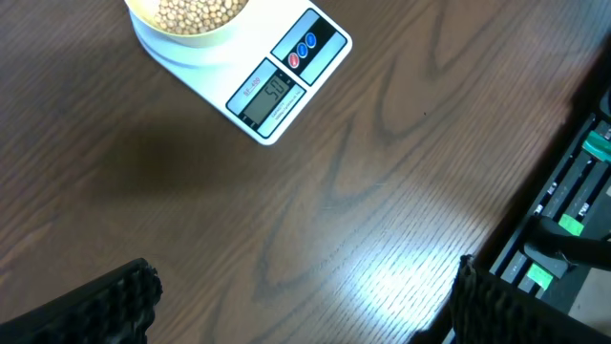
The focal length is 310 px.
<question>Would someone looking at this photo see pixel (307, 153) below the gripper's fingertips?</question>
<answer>no</answer>
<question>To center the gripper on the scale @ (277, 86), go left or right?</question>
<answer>left</answer>
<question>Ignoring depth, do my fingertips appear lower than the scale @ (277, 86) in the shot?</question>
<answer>yes</answer>
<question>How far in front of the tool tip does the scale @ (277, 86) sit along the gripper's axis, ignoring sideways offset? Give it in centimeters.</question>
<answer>roughly 25.9 cm</answer>
